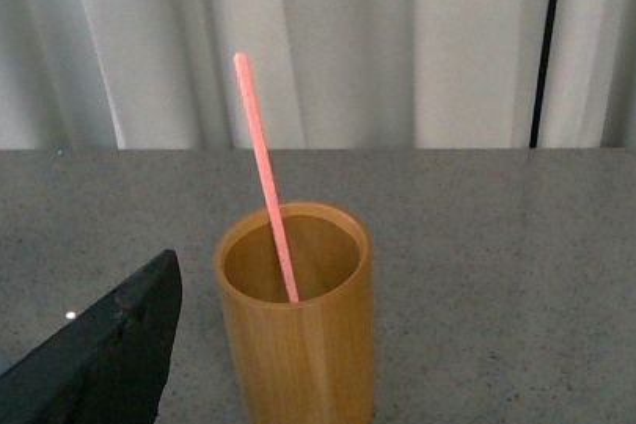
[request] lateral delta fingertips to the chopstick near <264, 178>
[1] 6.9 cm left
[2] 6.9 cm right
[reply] [1] 6.9 cm left
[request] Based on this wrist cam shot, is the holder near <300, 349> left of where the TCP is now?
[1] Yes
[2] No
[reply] [1] Yes
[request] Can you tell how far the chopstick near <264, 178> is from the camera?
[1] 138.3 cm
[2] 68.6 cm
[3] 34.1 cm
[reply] [3] 34.1 cm
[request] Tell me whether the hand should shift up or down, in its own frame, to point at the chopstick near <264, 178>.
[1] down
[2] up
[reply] [1] down
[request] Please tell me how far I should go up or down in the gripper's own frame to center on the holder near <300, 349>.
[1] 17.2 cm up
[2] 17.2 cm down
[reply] [2] 17.2 cm down
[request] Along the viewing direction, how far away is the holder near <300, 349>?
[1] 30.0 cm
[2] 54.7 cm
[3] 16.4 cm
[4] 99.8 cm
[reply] [1] 30.0 cm
